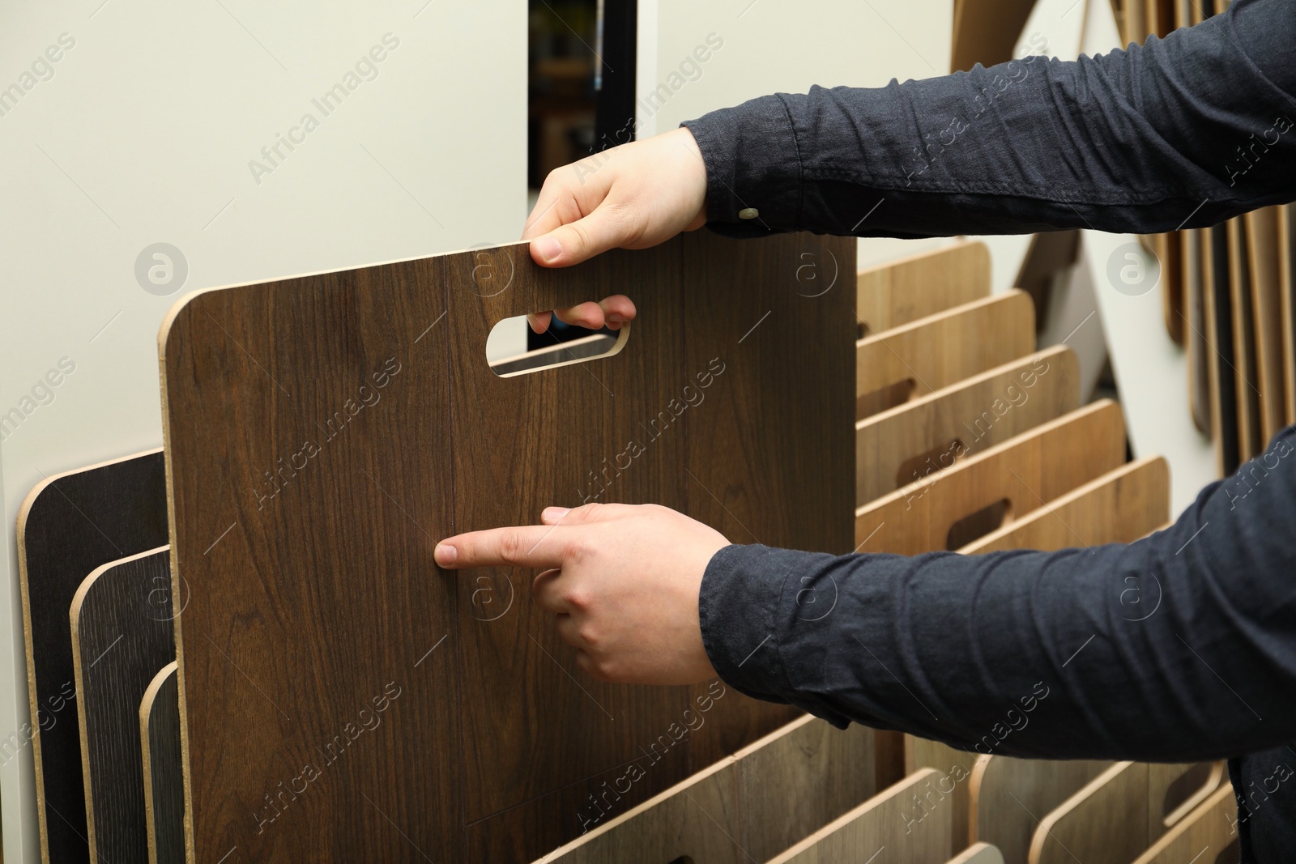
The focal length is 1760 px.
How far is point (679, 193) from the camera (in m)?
1.07
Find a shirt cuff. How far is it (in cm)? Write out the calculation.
Position in the image: (760, 622)
Edges: (739, 546), (782, 702)
Span in the image = √((782 - 739)² + (702 - 546)²) = 162 px
Actual span ≈ 8.8 cm
Distance = focal length × actual span / span in the image = 1760 × 8.8 / 162 = 95.6 cm
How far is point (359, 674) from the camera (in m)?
0.99
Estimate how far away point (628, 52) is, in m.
1.56
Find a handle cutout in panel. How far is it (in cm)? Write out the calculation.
Position in the image: (550, 355)
Edges: (486, 351), (628, 337)
Span in the image = √((628 - 486)² + (351 - 337)²) = 143 px
Actual span ≈ 10.3 cm
Distance = focal length × actual span / span in the image = 1760 × 10.3 / 143 = 126.8 cm
